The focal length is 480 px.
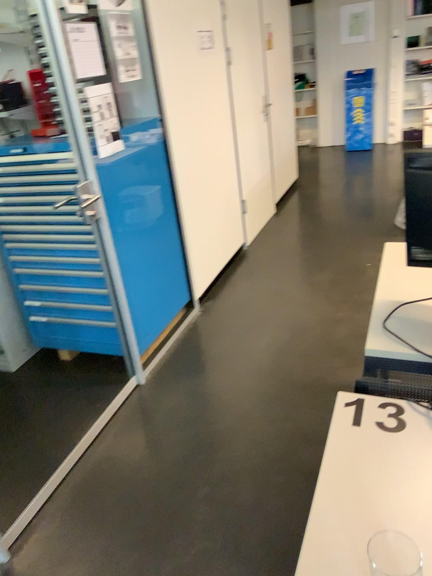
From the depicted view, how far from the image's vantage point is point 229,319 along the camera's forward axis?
10.0 feet

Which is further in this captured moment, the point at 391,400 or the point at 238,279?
the point at 238,279

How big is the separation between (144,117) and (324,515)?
2.32 meters

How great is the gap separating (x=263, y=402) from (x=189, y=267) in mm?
1115

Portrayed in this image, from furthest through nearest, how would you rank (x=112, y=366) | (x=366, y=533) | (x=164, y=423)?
1. (x=112, y=366)
2. (x=164, y=423)
3. (x=366, y=533)

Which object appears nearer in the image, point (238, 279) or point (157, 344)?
point (157, 344)

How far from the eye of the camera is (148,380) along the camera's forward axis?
100 inches

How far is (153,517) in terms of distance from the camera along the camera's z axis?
1.77 m

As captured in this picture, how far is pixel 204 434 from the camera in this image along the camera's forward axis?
2.14 metres

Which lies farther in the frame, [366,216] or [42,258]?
[366,216]

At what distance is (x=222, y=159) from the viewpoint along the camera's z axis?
3.50 metres

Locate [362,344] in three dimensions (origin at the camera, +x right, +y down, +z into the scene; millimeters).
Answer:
(810, 344, 2627)

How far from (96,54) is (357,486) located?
1953 mm

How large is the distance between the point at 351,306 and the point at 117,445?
168 cm

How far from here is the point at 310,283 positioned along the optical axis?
3369 millimetres

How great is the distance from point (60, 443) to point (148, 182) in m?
1.38

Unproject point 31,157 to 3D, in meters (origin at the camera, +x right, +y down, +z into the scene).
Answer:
(-0.90, -0.61, 2.33)

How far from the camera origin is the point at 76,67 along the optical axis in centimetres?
195

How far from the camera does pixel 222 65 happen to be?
3420 millimetres

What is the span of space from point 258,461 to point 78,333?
131cm

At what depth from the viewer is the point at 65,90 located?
1.95m

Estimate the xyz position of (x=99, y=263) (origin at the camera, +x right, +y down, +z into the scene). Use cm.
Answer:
(-59, -9, 242)

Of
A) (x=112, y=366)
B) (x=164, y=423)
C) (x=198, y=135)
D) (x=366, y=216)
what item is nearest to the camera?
(x=164, y=423)
